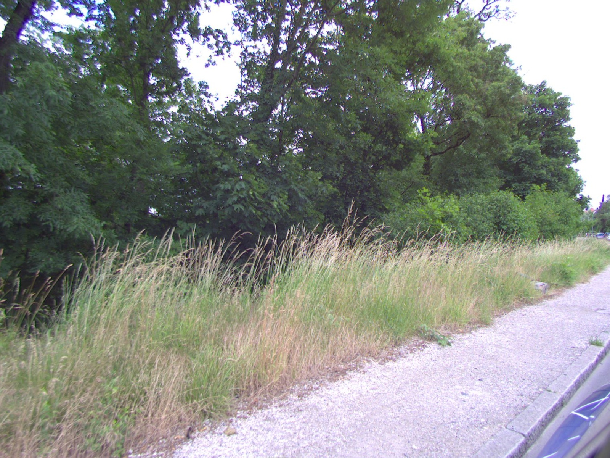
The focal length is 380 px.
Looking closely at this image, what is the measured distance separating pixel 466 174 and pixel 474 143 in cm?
348

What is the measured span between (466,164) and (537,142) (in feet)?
25.5

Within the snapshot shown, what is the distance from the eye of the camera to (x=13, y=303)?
739 centimetres

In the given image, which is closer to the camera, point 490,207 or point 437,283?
point 437,283

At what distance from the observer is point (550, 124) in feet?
87.8

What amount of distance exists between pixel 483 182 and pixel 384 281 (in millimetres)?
15290

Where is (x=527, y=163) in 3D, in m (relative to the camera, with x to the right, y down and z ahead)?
(13.28, -3.80, 23.55)

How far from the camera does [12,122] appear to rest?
5458mm

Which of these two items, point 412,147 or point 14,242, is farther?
point 412,147

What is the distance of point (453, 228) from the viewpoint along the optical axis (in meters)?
9.88

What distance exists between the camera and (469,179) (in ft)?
62.2

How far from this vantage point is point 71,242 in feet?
22.2

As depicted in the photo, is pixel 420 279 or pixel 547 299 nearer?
pixel 420 279

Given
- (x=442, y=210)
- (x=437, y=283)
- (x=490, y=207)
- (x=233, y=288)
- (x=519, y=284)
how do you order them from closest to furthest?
(x=437, y=283) < (x=519, y=284) < (x=442, y=210) < (x=233, y=288) < (x=490, y=207)

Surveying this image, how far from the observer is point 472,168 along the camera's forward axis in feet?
60.3

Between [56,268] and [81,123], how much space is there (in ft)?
8.21

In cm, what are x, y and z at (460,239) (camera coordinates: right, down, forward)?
(402, 26, 1013)

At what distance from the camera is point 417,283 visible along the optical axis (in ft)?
21.2

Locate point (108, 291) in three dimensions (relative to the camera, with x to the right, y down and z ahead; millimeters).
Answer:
(-4936, 1491, 9194)

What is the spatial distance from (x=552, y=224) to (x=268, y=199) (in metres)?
15.2

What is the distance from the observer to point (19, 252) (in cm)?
634

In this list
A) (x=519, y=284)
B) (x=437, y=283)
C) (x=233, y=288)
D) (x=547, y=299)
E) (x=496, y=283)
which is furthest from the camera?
(x=233, y=288)

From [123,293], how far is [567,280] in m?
10.8
